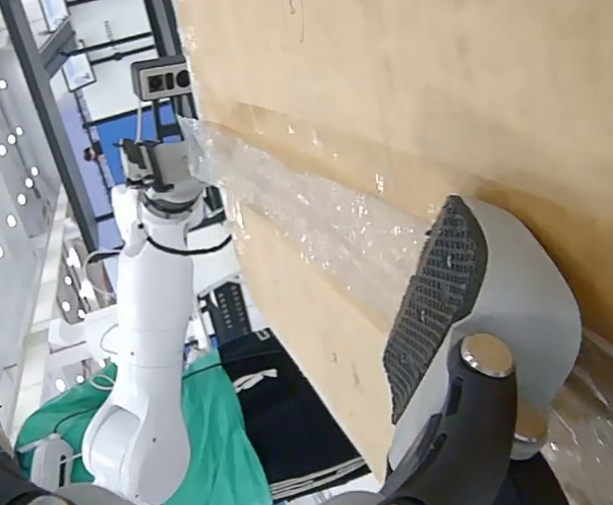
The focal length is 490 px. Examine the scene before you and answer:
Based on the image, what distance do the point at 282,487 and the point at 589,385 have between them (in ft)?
2.980

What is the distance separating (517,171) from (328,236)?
103mm

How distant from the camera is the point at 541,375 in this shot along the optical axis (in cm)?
8.4

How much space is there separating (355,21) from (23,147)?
6545 mm

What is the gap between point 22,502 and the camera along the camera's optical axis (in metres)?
0.058

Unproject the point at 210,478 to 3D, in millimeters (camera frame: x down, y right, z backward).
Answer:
(392, -177, -860)

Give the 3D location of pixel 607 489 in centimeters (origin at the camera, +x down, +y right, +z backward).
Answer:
(4.8, 6.0, -10.8)

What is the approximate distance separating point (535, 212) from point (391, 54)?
0.053 meters

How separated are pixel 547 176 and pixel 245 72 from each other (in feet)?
0.533

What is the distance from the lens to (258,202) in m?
0.259

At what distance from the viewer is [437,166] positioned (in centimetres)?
12.4

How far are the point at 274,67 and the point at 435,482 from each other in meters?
0.163

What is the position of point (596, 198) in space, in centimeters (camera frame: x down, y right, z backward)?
(-0.9, 4.9, -8.9)

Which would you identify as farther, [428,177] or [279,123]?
[279,123]

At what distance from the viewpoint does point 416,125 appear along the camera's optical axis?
126mm

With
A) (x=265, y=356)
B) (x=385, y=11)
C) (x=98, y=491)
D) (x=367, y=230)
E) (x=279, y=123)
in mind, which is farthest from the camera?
(x=265, y=356)

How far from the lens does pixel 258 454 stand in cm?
91.5

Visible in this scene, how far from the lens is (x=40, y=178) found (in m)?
5.636

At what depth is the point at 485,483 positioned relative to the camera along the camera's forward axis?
0.068 m

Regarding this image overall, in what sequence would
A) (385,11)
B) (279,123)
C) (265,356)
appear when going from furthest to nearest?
(265,356), (279,123), (385,11)

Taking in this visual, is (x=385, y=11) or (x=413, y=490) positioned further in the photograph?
(x=385, y=11)

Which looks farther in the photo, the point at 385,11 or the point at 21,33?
the point at 21,33

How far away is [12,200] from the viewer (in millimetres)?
5499
